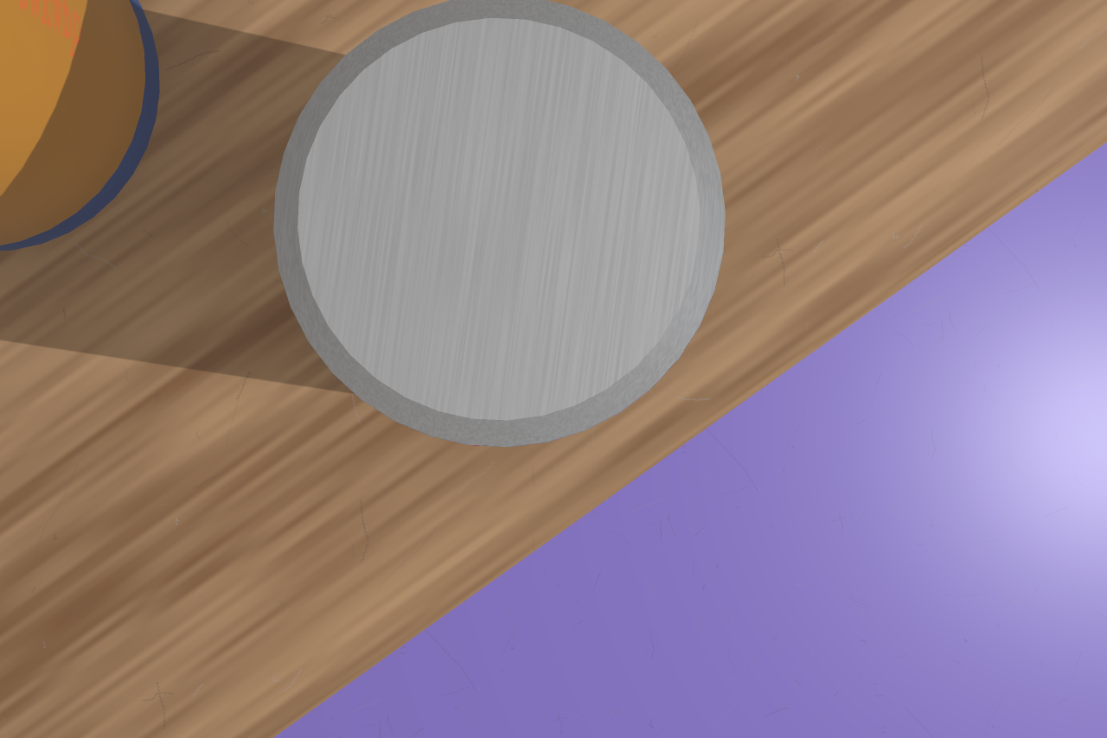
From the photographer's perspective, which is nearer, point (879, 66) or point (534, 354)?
point (534, 354)

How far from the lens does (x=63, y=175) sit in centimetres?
35.7

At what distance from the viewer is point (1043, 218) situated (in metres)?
1.305

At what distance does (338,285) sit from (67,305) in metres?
0.140

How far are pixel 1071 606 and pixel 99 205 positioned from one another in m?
1.031

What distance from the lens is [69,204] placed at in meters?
0.378

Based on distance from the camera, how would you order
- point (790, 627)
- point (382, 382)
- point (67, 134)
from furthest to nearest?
point (790, 627)
point (67, 134)
point (382, 382)

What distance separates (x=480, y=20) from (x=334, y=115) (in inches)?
0.99

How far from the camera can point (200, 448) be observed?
0.404m

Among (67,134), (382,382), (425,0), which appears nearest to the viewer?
(382,382)

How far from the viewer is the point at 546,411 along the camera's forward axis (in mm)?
282

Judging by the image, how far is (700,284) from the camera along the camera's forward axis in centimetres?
28.3

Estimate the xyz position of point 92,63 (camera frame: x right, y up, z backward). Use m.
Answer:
(-0.081, 0.054, -0.343)

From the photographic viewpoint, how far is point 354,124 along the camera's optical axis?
0.922 feet

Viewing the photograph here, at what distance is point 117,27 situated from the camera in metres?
0.364

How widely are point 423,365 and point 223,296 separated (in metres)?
0.132

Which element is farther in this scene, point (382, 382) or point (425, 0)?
point (425, 0)

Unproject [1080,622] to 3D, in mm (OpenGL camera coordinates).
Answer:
(353, -170, -1309)

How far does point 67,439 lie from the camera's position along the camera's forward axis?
0.403m

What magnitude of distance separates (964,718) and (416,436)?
98.1cm

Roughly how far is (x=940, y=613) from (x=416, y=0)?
981mm

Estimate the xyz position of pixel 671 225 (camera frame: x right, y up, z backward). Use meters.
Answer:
(0.017, 0.021, -0.281)

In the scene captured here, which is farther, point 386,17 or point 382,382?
point 386,17
